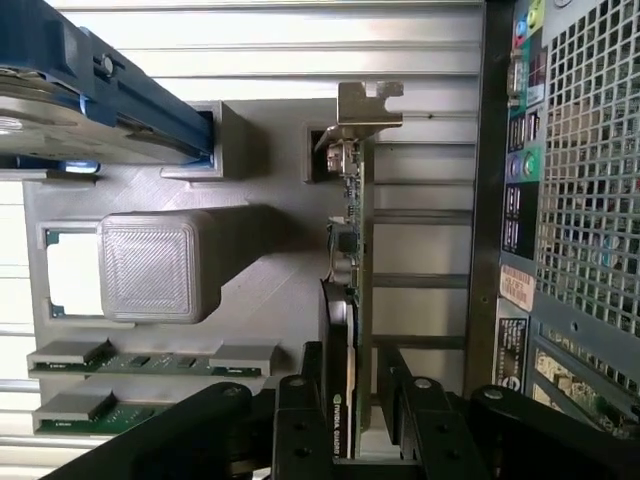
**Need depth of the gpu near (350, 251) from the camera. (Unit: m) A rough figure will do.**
0.17

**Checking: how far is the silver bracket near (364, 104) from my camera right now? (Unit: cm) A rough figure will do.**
11

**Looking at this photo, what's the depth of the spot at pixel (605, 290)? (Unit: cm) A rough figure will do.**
13

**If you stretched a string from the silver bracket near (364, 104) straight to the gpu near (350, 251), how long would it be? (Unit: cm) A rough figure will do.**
7

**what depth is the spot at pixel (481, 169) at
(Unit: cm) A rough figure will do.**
22

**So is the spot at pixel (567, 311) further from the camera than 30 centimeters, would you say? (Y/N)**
N

